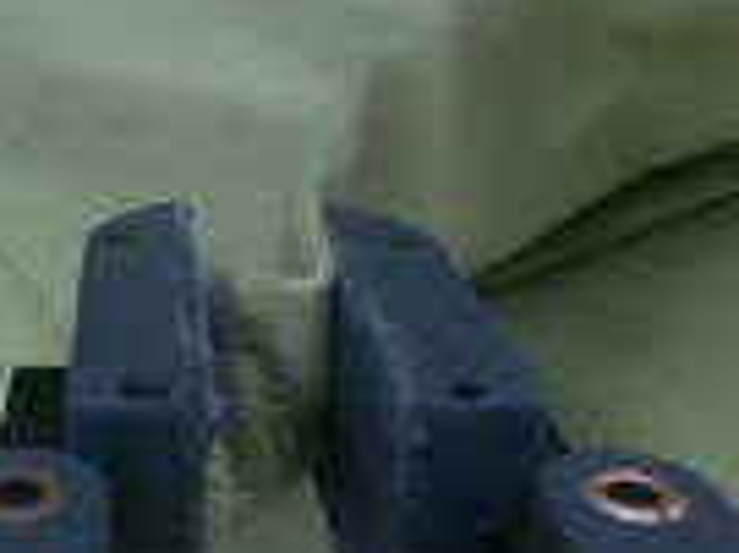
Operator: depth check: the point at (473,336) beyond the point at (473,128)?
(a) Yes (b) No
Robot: (b)
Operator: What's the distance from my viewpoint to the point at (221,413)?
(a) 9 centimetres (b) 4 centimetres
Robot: (a)
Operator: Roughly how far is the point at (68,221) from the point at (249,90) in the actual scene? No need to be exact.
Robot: 3 centimetres.
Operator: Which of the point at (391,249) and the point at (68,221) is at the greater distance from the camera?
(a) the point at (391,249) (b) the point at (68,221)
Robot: (b)
